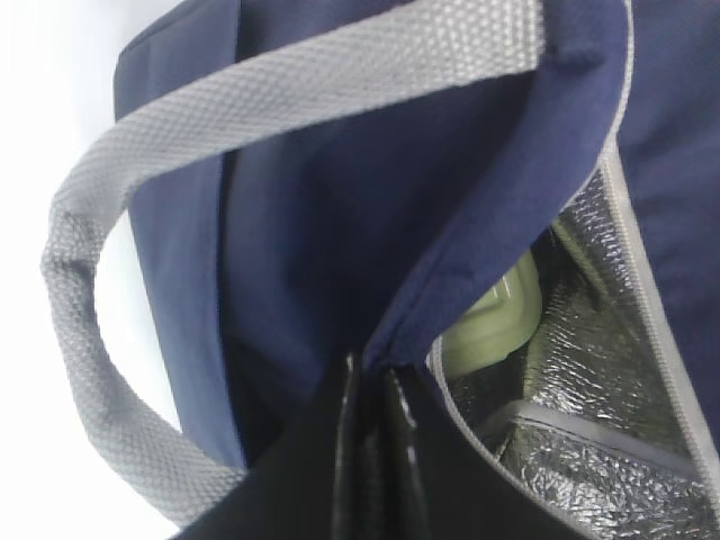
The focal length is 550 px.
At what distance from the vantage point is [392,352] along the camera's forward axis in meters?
0.110

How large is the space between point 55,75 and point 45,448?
17.0cm

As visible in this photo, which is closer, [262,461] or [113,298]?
[262,461]

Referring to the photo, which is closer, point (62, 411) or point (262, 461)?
point (262, 461)

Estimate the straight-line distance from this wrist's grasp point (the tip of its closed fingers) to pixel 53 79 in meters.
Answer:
0.231

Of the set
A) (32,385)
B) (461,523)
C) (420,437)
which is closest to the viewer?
(461,523)

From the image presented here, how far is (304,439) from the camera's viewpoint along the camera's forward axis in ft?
0.274

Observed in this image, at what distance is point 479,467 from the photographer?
0.251 feet

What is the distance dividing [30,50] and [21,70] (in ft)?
0.035

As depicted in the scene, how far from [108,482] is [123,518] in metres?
0.018

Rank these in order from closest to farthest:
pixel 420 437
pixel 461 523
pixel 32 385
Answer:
pixel 461 523, pixel 420 437, pixel 32 385

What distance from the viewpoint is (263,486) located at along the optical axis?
7.1 cm

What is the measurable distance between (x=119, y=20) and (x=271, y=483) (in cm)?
26.8

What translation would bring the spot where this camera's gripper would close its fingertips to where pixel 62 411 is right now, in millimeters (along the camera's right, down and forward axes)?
(-136, 40, 131)

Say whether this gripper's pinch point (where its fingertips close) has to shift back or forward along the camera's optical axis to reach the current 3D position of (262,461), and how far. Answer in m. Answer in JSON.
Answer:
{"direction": "back", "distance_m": 0.042}

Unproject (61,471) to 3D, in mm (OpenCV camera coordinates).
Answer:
(-133, 98, 250)

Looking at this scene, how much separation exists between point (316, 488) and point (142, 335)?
0.220 m

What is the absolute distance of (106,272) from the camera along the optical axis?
26.2cm

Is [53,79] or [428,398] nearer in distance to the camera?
[428,398]

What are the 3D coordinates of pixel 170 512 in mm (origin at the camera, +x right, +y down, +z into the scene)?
(-41, 57, 122)

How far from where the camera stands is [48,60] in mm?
260

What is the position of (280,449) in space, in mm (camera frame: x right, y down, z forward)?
(-12, 29, 81)

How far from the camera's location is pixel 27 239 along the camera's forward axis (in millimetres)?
251

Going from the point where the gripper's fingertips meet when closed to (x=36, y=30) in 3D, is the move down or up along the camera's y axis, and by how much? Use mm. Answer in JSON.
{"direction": "up", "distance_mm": 134}

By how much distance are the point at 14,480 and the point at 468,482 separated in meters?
0.246

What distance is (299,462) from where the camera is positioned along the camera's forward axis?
0.077 metres

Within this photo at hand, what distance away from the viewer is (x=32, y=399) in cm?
24.7
